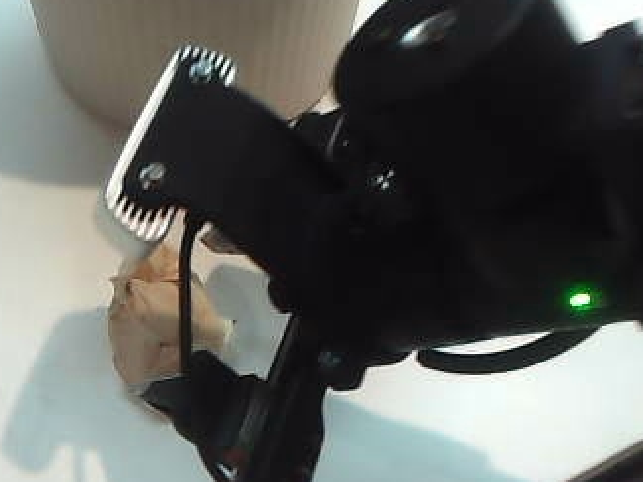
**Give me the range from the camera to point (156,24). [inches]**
Somewhere near 17.3in.

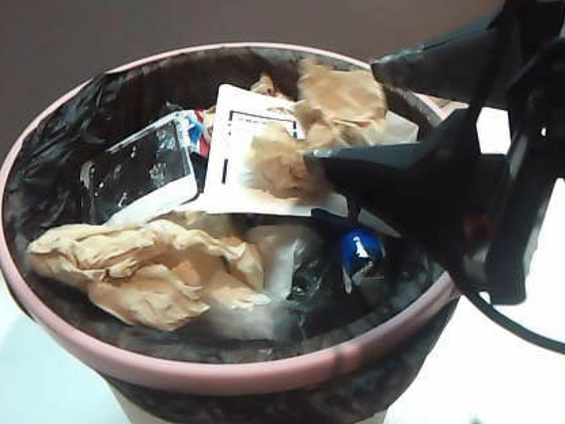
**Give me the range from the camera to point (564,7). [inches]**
Somewhere near 9.3in.

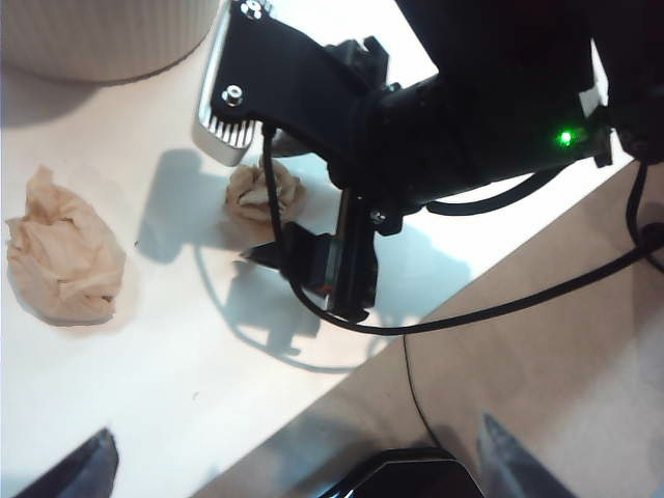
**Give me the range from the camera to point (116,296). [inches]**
Somewhere near 11.1in.

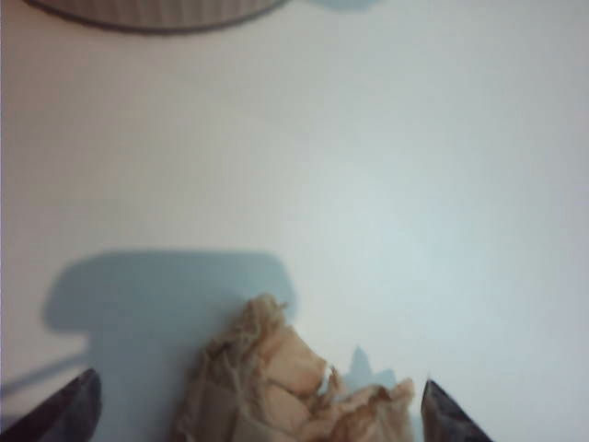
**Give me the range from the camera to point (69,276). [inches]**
Somewhere near 5.9in.

